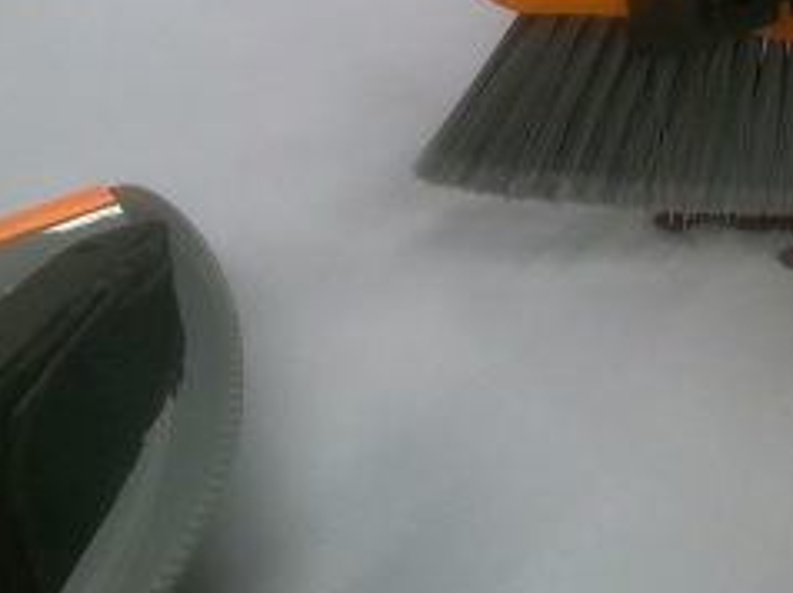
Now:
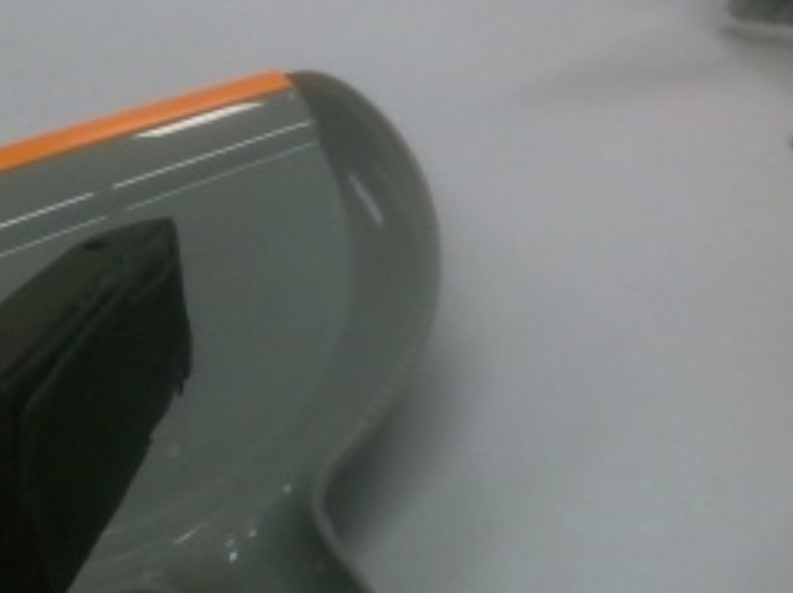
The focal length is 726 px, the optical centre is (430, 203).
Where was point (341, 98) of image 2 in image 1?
[159, 213]
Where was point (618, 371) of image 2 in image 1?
[469, 495]
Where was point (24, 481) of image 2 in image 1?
on the gripper
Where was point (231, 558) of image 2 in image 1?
out of view
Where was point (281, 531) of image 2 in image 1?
out of view
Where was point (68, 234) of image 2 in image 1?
out of view
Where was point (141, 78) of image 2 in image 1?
out of view
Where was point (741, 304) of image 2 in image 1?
[605, 399]
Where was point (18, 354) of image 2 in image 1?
on the gripper
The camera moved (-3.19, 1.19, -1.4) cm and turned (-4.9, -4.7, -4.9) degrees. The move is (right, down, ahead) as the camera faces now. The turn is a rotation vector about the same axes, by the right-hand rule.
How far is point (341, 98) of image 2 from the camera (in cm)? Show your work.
Same point in image 1: (159, 213)
Lens distortion: small
Without the rotation = (159, 213) rotated by (4.9, 4.7, 4.9) degrees = (227, 131)
Shift in x = 227 - 341 = -114 px
Pixels from centre = 227 - 430 = -203 px
Depth = (focal length × move right - pixels from centre × move ahead) / shift = (726 × (-3.19) - (-203) × (-1.4)) / (-114) = (-2315.94 - 284.2) / (-114) = -2600.14 / (-114) = 22.8 cm
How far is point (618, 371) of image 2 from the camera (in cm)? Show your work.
Same point in image 1: (469, 495)
Lens distortion: small
Without the rotation = (469, 495) rotated by (4.9, 4.7, 4.9) degrees = (505, 431)
Shift in x = 505 - 618 = -113 px
Pixels from centre = 505 - 430 = 75 px
Depth = (focal length × move right - pixels from centre × move ahead) / shift = (726 × (-3.19) - 75 × (-1.4)) / (-113) = (-2315.94 - (-105)) / (-113) = -2210.94 / (-113) = 19.6 cm
